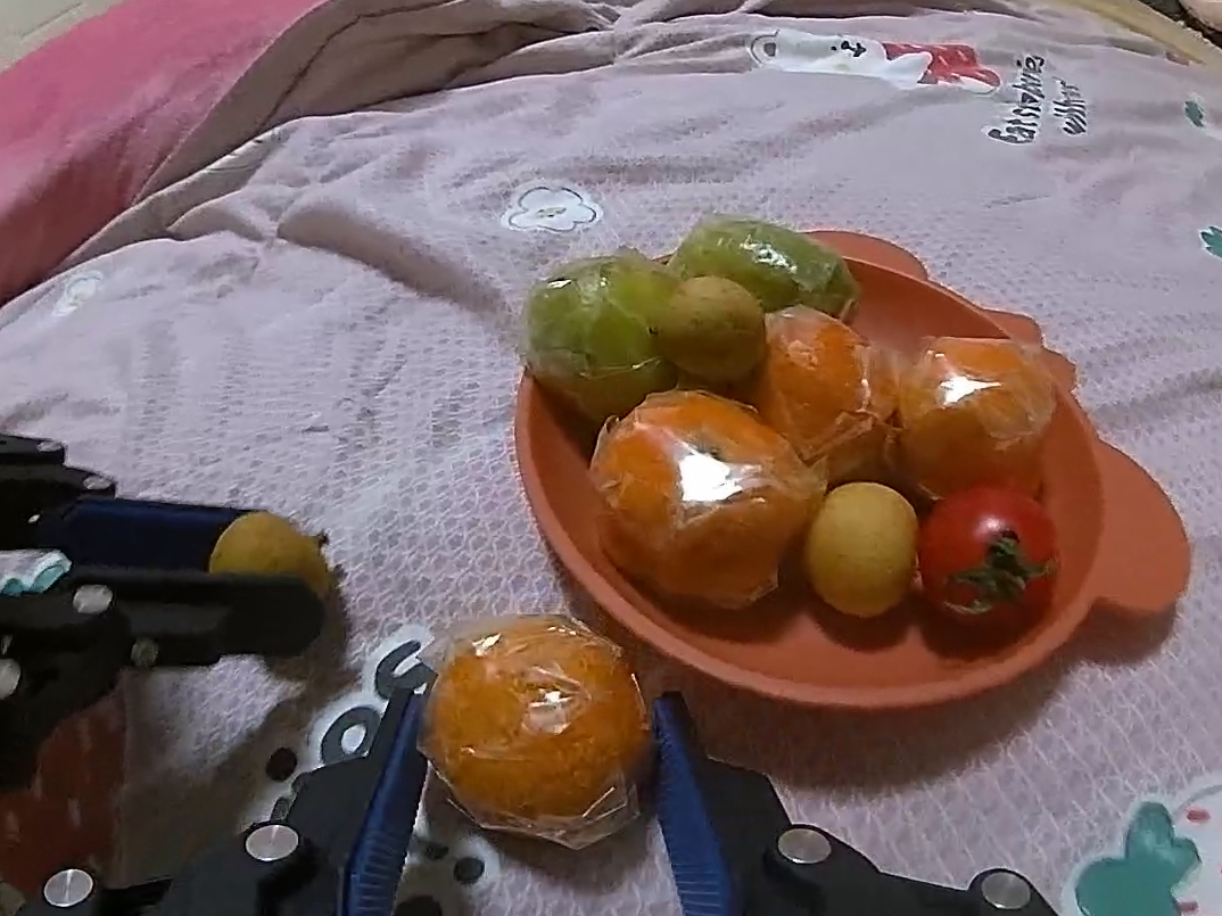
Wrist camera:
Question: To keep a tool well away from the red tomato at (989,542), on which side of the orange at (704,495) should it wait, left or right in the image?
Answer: Left

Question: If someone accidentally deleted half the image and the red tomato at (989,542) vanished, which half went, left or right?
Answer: Right

